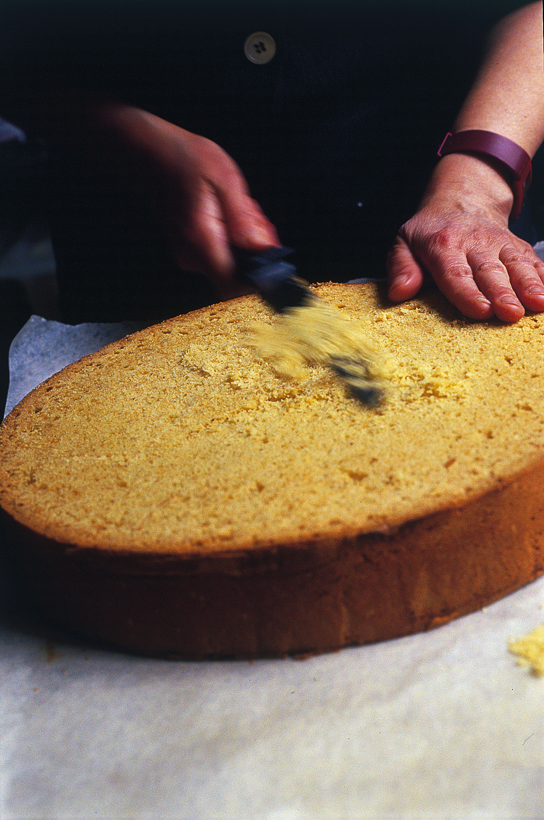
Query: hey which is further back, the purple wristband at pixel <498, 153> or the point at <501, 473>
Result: purple wristband at pixel <498, 153>
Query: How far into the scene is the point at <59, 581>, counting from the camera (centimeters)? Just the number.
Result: 41.8
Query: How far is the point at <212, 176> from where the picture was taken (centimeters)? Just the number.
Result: 54.2
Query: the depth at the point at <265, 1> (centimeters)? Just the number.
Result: 59.0
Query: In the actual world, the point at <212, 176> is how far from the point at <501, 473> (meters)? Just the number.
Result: 0.276
